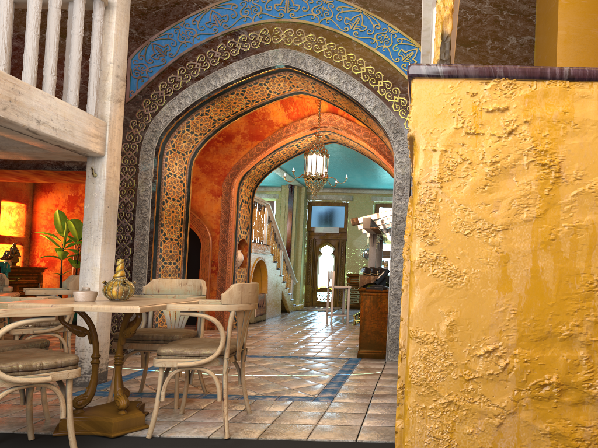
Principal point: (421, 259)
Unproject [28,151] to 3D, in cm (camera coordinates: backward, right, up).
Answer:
(-521, -411, 114)

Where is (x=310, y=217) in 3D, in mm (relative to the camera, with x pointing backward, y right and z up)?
(-18606, -4066, 1563)

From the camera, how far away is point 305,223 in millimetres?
18485

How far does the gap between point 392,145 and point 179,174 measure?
143 inches

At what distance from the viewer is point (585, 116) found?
1663 millimetres

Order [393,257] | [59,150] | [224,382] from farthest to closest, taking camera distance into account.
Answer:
[393,257]
[59,150]
[224,382]

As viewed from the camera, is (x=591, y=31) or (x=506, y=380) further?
(x=591, y=31)

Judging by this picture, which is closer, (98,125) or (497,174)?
(497,174)

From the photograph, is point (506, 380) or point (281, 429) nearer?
point (506, 380)

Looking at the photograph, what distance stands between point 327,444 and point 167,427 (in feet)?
4.46

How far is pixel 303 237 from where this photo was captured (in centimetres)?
1840

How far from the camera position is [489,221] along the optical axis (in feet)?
5.41

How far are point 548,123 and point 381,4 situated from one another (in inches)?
273

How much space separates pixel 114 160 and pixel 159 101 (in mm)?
2498

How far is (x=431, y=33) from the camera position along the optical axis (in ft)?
10.7

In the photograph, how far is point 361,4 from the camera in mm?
7584

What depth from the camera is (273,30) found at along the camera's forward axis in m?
7.57

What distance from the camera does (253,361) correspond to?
6.97 metres

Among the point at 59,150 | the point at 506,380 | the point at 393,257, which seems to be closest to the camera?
the point at 506,380

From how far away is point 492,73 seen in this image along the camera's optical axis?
1.66 meters

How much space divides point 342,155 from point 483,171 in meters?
12.2

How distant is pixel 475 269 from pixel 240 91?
7420 mm

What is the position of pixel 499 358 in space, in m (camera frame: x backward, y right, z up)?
(-1.64, 0.27, -0.33)
